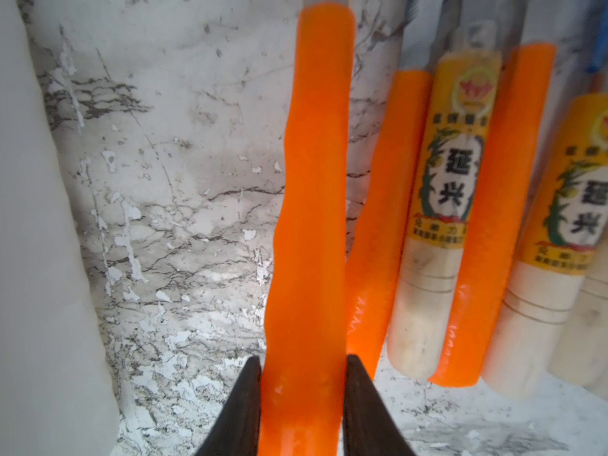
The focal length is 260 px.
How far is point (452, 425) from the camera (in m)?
0.164
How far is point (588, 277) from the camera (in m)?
0.108
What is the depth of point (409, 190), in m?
0.106
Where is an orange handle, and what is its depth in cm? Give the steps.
Pixel: (374, 262)
Edges: (359, 218), (406, 226)
Size in the image = √((406 − 359)² + (226 − 218)²) = 48 px
True size ≈ 2.0 cm
Distance from the camera = focal length × true size / size in the image = 260 × 2.0 / 48 = 10.8 cm
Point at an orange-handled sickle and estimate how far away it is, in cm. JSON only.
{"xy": [503, 184], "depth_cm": 10.1}
